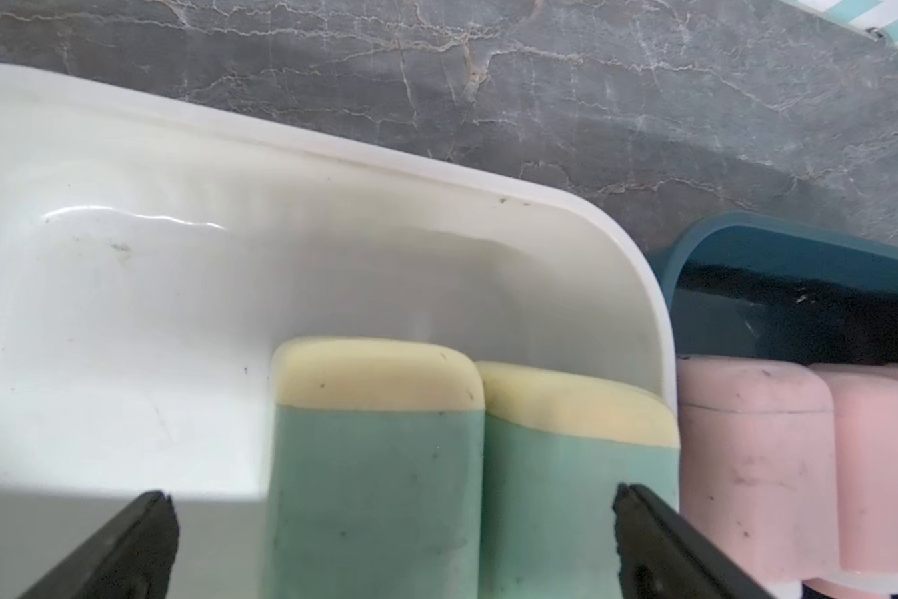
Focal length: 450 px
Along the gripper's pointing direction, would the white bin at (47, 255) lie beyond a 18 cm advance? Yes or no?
no
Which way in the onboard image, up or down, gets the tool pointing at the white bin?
up
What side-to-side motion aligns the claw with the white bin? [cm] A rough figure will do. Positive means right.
-13
